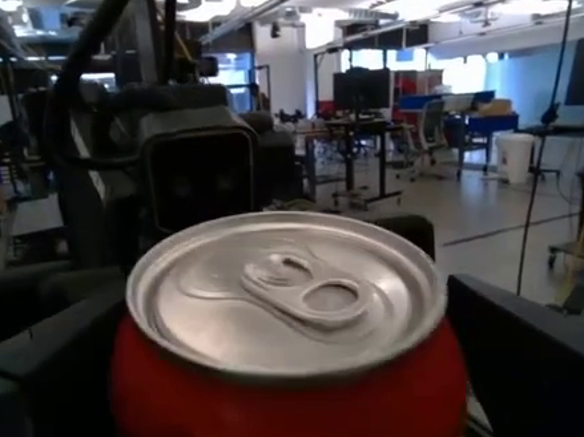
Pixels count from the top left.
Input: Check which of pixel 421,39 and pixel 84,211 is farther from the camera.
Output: pixel 421,39
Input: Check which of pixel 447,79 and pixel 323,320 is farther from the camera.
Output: pixel 447,79
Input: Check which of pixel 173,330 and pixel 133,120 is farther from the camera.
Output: pixel 133,120
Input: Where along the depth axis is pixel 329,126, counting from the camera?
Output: approximately 5402 mm
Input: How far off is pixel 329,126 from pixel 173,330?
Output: approximately 5467 mm
